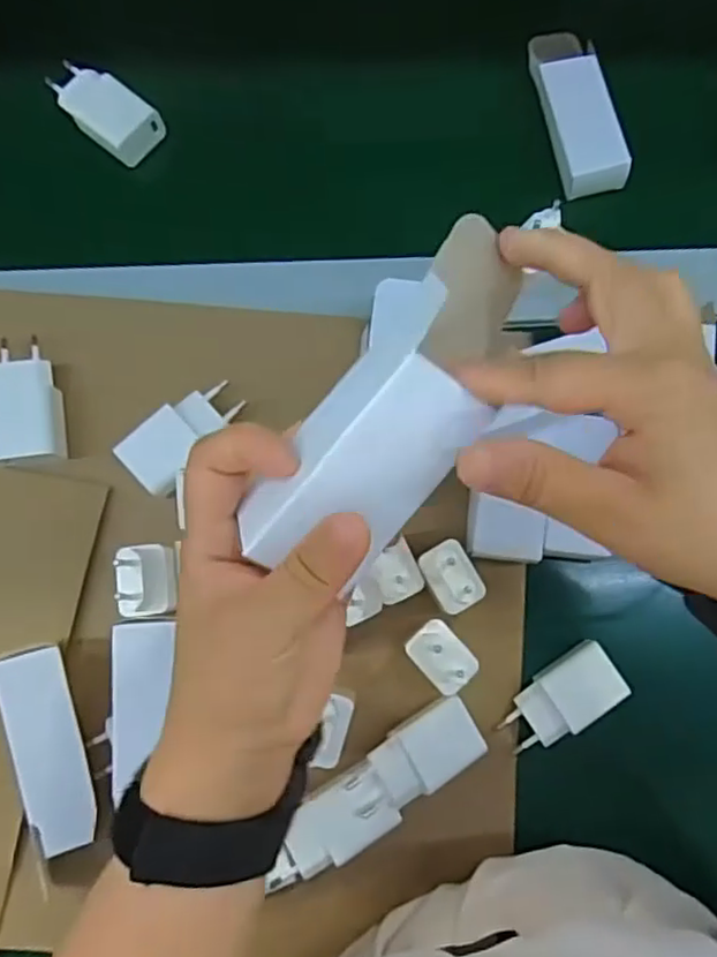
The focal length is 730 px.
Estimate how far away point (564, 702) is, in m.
0.442
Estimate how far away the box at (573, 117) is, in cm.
52.8
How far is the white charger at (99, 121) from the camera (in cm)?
50.6
